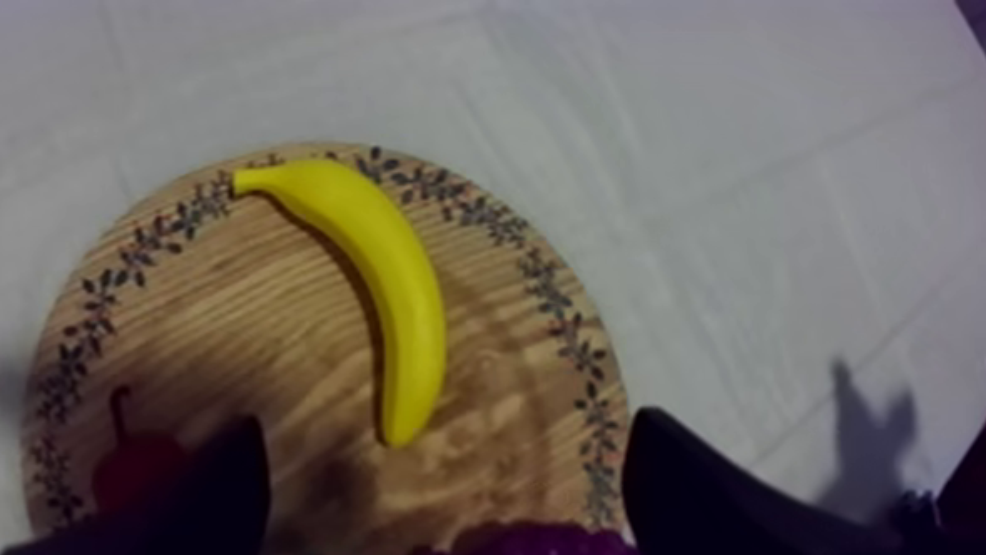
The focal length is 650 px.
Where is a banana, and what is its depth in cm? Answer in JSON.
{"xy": [378, 285], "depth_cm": 30.4}
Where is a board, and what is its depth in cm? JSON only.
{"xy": [238, 326], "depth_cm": 31.6}
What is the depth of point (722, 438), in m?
0.380
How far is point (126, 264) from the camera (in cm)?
29.7
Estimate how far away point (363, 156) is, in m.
0.339
